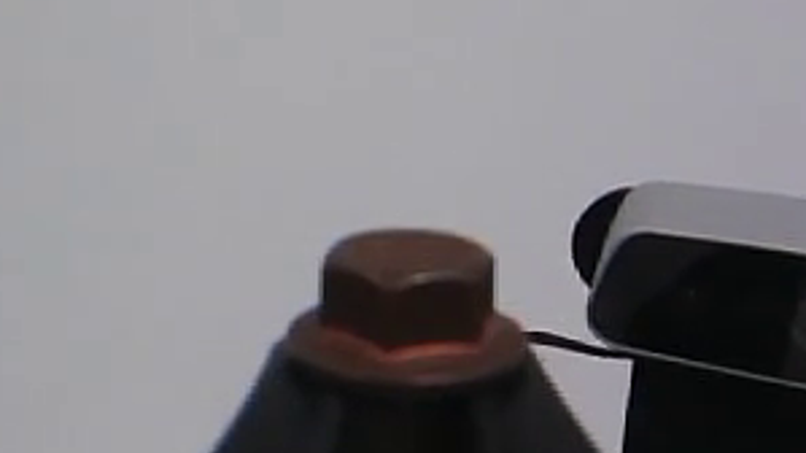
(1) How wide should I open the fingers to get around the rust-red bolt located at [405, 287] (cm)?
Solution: 1.4 cm
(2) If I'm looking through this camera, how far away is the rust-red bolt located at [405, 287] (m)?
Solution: 0.104 m
